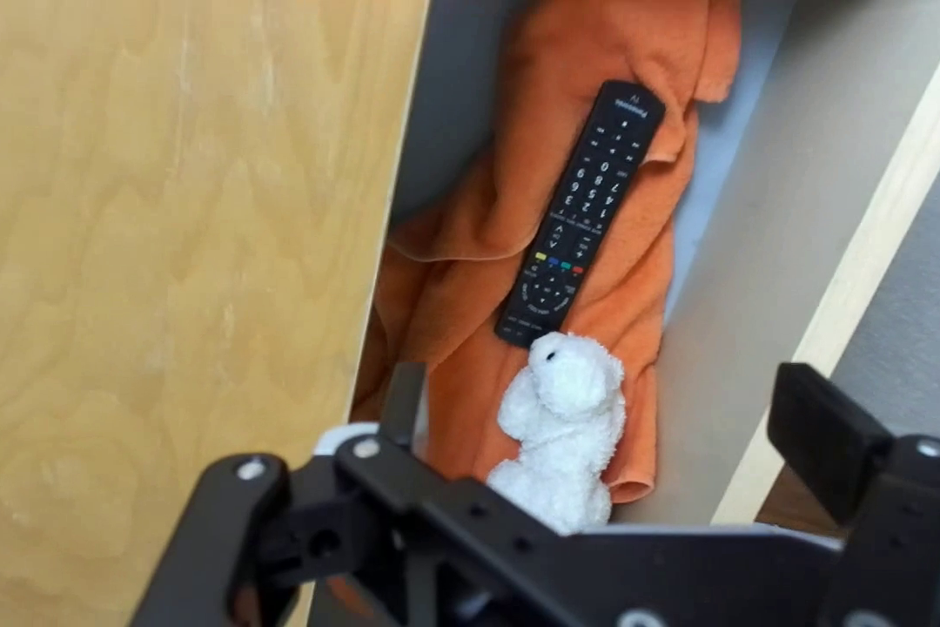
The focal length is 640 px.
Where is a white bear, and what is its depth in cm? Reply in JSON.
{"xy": [561, 427], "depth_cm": 48.4}
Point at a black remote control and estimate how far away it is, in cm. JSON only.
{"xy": [583, 205], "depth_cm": 46.9}
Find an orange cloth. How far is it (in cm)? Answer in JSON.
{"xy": [453, 306], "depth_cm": 48.7}
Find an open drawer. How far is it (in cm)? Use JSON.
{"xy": [879, 210], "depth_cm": 33.3}
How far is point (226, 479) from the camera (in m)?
0.104
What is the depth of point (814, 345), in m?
0.366
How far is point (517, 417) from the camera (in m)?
0.505
